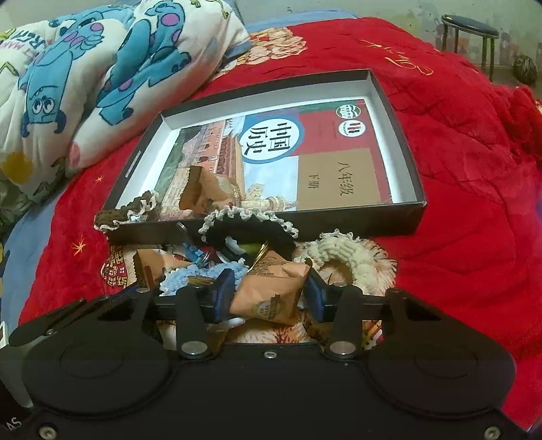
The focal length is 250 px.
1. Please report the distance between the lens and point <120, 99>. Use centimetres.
36.8
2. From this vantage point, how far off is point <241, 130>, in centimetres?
30.8
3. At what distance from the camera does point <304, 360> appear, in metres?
0.052
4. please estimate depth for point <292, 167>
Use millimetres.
248
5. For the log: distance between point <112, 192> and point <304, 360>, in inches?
11.9
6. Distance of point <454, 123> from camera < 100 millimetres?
No.
